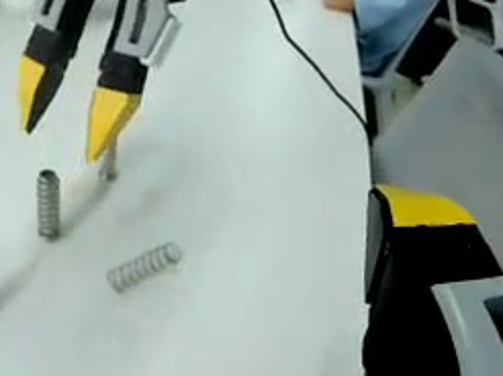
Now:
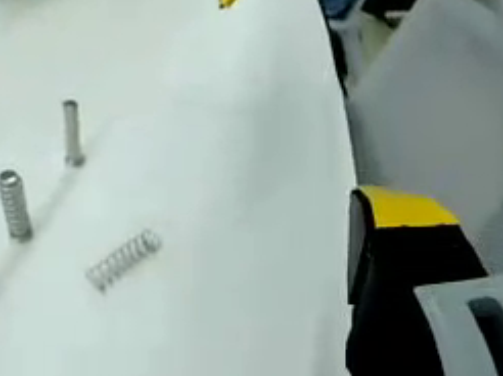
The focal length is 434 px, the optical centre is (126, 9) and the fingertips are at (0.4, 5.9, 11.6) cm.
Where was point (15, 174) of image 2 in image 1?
[54, 175]
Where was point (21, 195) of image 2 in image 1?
[56, 195]
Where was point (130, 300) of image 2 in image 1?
[148, 306]
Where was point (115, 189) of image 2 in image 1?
[144, 204]
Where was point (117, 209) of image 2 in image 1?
[144, 222]
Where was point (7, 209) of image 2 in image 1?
[41, 207]
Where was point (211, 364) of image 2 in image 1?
[218, 370]
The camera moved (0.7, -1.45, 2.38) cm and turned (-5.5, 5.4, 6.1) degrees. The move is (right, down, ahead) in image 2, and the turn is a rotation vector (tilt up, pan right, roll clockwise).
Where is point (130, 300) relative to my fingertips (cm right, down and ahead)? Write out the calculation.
Match in image 1: (148, 306)
Lens distortion: significant, but it mostly cancels in the depth
Corrected for the turn = (148, 306) rotated by (5.5, -5.4, -6.1) degrees = (134, 246)
Disparity in y = 246 − 300 = -54 px
Pixels from centre = 246 − 9 = 237 px
Depth = (focal length × move down − pixels from centre × move ahead) ÷ disparity = (434 × (-1.45) − 237 × 2.38) ÷ (-54) = (-629.3 − 564.06) ÷ (-54) = -1193.36 ÷ (-54) = 22.1 cm
Right of the camera ≈ 0.3 cm
Down from the camera ≈ 17.9 cm
Offset = (right, down, depth) − fingertips = (0.3, 17.9, 22.1) − (0.4, 5.9, 11.6) = (-0.1, 12.0, 10.5) cm
Between the fingers? no
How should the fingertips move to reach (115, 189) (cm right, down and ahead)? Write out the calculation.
Match in image 1: (144, 204)
Lens distortion: too large to triangulate
Depth ≈ 31.3 cm
Right of the camera ≈ -0.8 cm
Down from the camera ≈ 13.8 cm
Offset = (right, down, depth) − fingertips = (-0.8, 13.8, 31.3) − (0.4, 5.9, 11.6) = (-1.2, 7.9, 19.7) cm
Between the fingers? no
